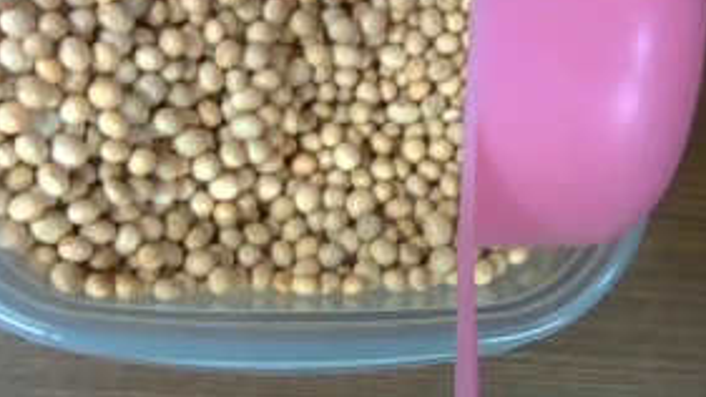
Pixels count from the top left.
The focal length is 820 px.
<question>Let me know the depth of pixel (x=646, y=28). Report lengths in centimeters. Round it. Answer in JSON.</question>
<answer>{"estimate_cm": 10}</answer>
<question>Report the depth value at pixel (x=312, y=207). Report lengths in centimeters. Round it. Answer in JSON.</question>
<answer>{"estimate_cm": 20}</answer>
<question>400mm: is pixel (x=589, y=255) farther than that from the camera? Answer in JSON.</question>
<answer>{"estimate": false}</answer>
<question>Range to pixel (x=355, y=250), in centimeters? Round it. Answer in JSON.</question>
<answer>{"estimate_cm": 20}</answer>
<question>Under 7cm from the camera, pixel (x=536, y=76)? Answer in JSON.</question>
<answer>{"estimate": false}</answer>
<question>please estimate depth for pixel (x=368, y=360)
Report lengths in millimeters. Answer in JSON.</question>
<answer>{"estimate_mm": 181}</answer>
